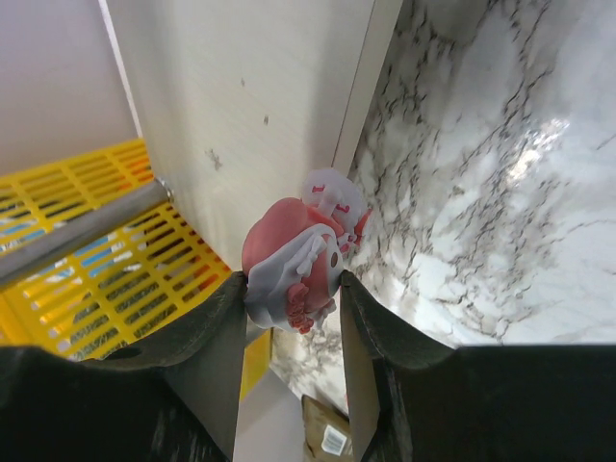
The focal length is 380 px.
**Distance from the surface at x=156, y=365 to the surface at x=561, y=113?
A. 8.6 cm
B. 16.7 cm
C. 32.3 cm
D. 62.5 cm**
B. 16.7 cm

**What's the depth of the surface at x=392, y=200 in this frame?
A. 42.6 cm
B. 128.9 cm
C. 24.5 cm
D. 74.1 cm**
C. 24.5 cm

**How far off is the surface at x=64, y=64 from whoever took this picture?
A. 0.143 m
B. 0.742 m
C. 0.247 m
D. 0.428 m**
D. 0.428 m

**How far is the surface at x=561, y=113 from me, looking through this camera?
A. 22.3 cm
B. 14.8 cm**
B. 14.8 cm

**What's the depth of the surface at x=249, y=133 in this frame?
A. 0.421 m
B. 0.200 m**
B. 0.200 m

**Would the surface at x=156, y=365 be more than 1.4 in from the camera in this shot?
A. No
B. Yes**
B. Yes

